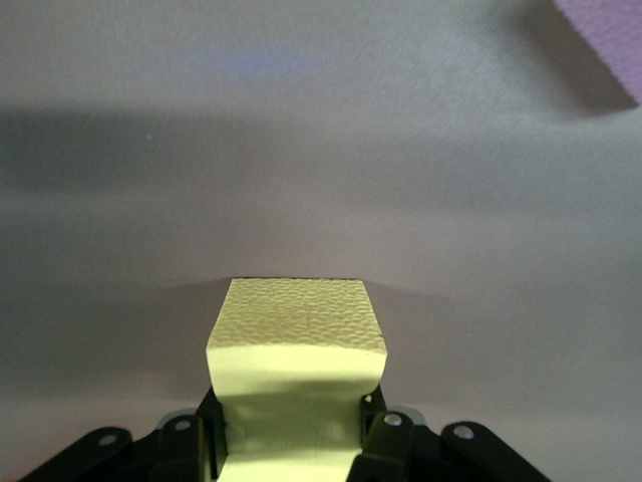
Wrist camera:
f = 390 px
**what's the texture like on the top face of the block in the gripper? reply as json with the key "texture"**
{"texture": "bumpy"}

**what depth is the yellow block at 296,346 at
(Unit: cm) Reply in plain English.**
That's 11.4 centimetres.

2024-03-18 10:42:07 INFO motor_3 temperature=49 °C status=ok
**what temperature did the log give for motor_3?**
49 °c

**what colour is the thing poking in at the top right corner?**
light purple

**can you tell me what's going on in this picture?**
a black gripper is holding a pale yellow block over a plain grey surface, with part of a purple object in the top right corner.

